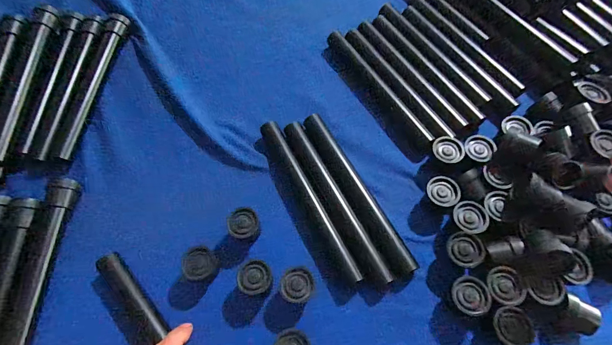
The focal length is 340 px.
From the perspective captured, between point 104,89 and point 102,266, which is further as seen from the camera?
point 104,89

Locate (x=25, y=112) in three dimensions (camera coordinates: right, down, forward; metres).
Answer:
(-0.365, -0.078, 0.438)

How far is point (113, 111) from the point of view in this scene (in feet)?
1.539

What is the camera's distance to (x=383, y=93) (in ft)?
1.476

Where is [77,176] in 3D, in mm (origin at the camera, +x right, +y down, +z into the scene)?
(-283, 5, 417)

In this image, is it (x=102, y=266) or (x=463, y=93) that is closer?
(x=102, y=266)

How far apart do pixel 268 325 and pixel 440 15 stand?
48.3cm

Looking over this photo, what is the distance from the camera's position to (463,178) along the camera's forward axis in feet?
1.253

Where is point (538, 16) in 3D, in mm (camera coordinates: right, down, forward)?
(323, -217, 468)

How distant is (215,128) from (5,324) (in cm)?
30.2

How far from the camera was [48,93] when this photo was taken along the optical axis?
1.506 ft

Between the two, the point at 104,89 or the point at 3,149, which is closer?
the point at 3,149

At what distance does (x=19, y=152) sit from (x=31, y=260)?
14.7 centimetres

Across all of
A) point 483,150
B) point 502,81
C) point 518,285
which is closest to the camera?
point 518,285

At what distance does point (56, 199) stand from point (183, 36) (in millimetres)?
298

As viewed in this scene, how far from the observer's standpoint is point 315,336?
344 mm

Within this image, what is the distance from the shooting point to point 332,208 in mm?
379

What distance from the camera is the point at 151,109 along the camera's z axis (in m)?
0.476

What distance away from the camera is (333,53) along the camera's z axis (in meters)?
0.493

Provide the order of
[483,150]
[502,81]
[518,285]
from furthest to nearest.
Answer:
[502,81] > [483,150] > [518,285]

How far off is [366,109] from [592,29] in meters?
0.324

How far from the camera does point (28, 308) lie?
0.341 metres

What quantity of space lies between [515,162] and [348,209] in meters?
0.187
